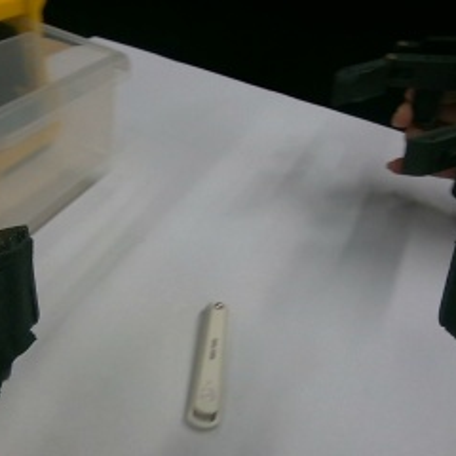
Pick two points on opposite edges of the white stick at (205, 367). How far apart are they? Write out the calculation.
Real span ~ 7.0 cm
Edge pixels: (201, 430), (211, 303)
Apparent span = sqrt((211 - 201)**2 + (430 - 303)**2) = 127 px
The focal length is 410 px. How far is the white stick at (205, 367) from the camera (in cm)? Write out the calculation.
Depth = focal length * real span / apparent span = 410 * 7.0 / 127 = 22.6 cm
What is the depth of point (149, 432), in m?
0.20
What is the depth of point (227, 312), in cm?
24.4
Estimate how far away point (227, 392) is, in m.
0.22
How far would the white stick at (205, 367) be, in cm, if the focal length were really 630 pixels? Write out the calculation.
Depth = focal length * real span / apparent span = 630 * 7.0 / 127 = 34.7 cm
